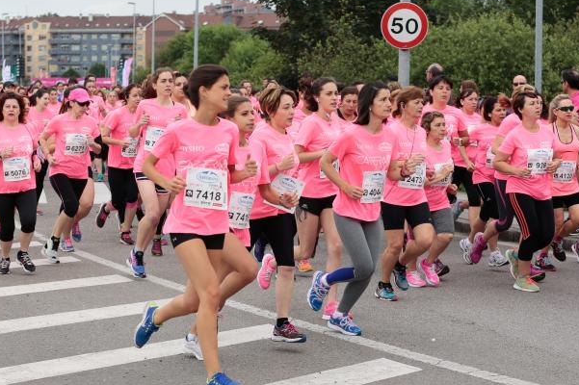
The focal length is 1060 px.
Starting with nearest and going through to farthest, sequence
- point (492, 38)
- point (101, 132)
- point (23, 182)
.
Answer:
point (23, 182) < point (101, 132) < point (492, 38)

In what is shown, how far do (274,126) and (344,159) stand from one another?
580 mm

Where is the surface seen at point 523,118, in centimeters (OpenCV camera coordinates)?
(215, -68, 980)

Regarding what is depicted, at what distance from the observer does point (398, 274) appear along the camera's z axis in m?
9.60

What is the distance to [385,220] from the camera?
29.5ft

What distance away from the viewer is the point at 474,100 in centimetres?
1186

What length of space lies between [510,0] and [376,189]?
60.4 meters

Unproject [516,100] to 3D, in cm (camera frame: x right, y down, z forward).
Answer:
(209, -85, 979)

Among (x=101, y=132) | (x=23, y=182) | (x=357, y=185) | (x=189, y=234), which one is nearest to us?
(x=189, y=234)

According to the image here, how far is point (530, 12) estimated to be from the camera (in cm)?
5805

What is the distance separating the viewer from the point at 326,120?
9.07 metres

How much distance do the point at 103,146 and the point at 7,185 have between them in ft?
21.0

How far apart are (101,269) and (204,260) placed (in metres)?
4.94

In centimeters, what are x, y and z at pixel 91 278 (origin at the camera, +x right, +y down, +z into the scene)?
(-193, 84, 1029)

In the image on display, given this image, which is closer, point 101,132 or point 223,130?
point 223,130

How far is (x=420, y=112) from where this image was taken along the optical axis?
8.87 meters

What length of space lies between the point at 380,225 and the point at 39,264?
466cm

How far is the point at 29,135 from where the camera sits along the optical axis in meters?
10.5

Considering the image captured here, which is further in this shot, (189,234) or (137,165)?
(137,165)

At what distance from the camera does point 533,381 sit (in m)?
6.46

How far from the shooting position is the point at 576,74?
1220 centimetres

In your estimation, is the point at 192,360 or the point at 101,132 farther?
the point at 101,132

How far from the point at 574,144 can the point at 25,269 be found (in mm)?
5597
